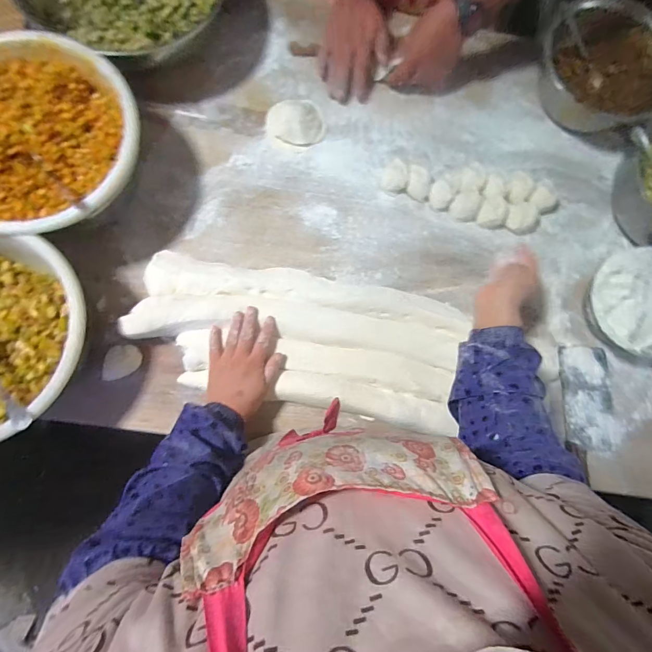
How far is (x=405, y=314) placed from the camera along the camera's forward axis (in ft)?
1.998

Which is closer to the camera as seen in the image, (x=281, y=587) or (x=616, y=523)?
(x=281, y=587)

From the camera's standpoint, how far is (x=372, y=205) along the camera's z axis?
66.5cm

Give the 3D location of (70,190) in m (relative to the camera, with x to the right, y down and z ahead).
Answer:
(-0.376, -0.199, 0.536)

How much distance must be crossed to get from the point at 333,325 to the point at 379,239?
0.616ft

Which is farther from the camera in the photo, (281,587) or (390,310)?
(390,310)

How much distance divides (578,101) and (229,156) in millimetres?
662

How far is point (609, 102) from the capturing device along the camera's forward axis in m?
0.688

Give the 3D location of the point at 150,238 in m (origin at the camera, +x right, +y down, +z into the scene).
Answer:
(-0.312, -0.155, 0.649)

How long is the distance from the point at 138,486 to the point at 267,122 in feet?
2.038

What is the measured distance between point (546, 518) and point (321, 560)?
0.163 metres

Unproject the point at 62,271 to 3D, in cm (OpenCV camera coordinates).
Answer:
(-35.4, -7.4, 48.9)

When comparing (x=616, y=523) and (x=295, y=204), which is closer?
(x=616, y=523)

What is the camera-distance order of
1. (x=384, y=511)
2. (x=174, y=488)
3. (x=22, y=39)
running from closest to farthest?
1. (x=384, y=511)
2. (x=174, y=488)
3. (x=22, y=39)

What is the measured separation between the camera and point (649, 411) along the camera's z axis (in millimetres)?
642

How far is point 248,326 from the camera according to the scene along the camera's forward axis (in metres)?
0.564

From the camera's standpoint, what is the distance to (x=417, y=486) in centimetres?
25.3

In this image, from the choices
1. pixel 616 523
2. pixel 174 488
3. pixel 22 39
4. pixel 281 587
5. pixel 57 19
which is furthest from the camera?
pixel 57 19

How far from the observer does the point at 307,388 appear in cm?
57.0

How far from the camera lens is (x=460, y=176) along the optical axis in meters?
0.661

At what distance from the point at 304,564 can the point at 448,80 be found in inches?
32.88

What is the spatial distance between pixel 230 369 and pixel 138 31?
0.599m

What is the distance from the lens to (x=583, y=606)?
198mm
